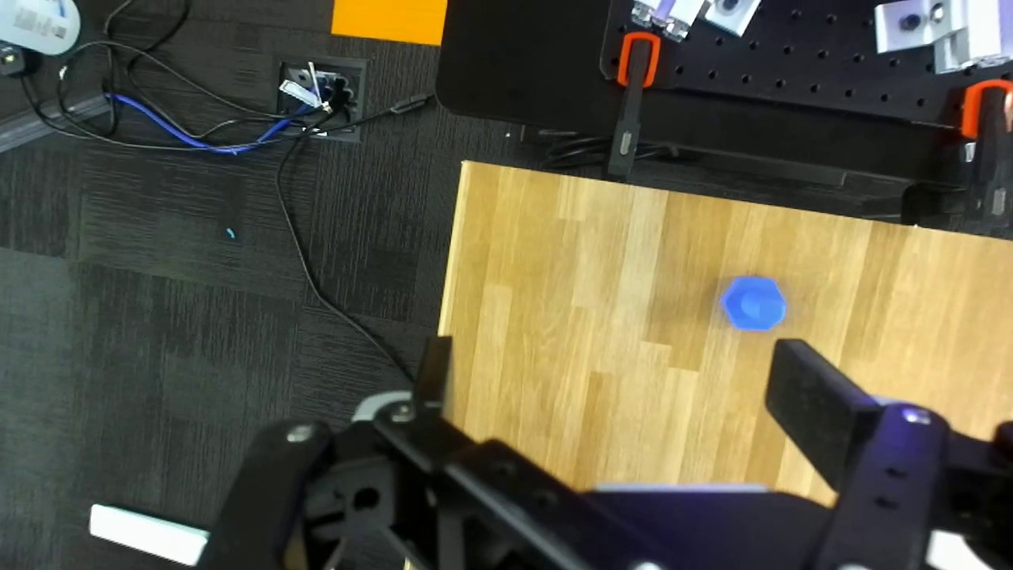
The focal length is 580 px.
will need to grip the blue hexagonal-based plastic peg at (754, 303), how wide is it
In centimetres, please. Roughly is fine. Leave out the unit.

5

